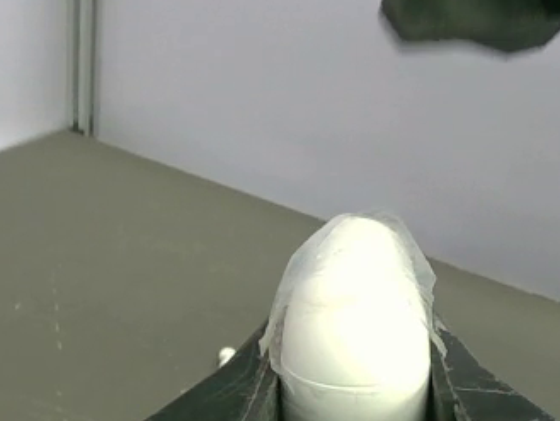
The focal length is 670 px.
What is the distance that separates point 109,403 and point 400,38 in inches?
15.01

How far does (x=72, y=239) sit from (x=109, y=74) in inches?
13.18

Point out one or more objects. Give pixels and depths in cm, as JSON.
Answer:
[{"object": "case", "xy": [348, 326], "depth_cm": 9.8}]

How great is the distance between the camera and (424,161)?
2.492 ft

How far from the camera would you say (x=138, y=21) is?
2.851 feet

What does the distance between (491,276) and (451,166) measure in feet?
0.469

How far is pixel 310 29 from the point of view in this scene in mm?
770

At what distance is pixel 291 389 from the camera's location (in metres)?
0.106

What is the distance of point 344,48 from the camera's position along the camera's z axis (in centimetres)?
75.8

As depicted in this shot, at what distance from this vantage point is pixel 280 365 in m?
0.109

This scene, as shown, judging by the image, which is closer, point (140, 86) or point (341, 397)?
point (341, 397)

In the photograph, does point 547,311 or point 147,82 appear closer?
point 547,311

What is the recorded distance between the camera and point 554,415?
20.36 inches

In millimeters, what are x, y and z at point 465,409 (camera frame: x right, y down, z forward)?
(25, 27, 87)

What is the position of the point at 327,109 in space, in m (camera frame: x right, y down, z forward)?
(0.058, -0.118, 0.793)

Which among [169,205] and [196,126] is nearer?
[169,205]

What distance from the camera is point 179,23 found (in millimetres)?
843

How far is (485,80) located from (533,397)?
0.340 m
